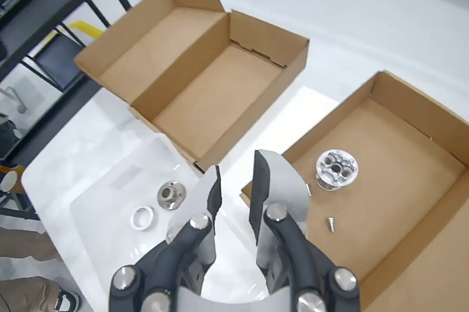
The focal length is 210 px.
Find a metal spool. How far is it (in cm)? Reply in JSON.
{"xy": [337, 169], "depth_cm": 30.9}
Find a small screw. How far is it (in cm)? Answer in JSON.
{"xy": [331, 223], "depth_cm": 32.0}
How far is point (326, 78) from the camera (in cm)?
105.3
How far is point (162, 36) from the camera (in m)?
0.51
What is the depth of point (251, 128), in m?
0.42
